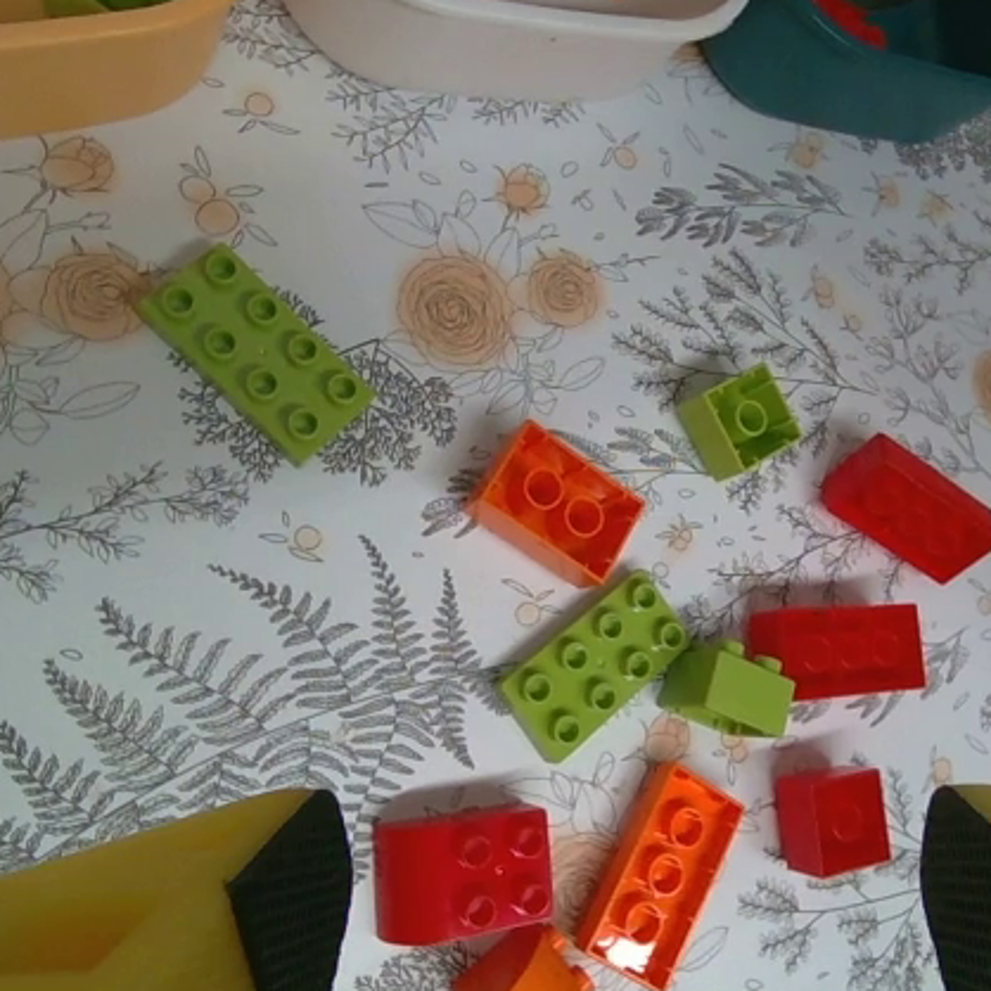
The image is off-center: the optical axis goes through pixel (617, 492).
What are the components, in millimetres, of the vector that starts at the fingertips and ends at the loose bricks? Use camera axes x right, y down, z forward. (-10, 21, 203)
